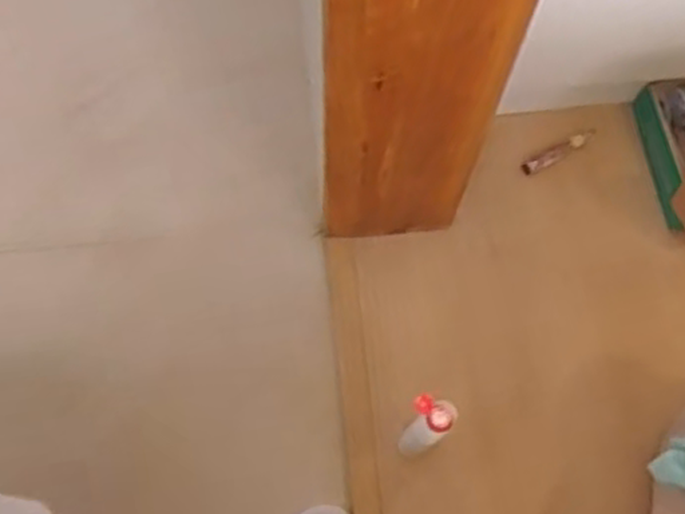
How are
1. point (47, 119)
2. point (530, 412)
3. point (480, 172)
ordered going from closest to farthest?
point (530, 412) → point (480, 172) → point (47, 119)

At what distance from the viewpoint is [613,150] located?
1.476 meters

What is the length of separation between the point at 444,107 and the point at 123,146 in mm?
797

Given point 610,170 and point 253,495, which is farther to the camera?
point 610,170

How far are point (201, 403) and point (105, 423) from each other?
0.163 m

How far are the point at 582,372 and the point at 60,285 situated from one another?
0.901 meters

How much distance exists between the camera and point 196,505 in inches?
50.50

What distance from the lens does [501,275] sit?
1359mm

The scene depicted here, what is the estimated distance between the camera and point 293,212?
146.7 centimetres

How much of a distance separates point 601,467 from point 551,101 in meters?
0.629

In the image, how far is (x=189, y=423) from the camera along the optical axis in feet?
4.453

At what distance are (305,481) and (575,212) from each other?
64.4cm

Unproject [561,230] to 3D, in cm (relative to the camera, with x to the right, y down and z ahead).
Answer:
(37.1, -4.4, 141.4)

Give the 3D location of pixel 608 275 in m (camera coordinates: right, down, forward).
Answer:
(0.444, 0.030, 1.396)

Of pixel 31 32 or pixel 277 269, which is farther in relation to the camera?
pixel 31 32

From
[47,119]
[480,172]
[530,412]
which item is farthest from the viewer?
[47,119]

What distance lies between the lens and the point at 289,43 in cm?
162.3

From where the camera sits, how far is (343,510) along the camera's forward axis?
1.245m

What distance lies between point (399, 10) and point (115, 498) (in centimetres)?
88.2

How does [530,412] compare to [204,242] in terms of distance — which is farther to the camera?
[204,242]

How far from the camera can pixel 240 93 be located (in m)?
1.602

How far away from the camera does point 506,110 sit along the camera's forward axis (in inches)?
56.51

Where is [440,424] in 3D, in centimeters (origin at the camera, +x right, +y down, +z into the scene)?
(12.7, 21.7, 107.2)
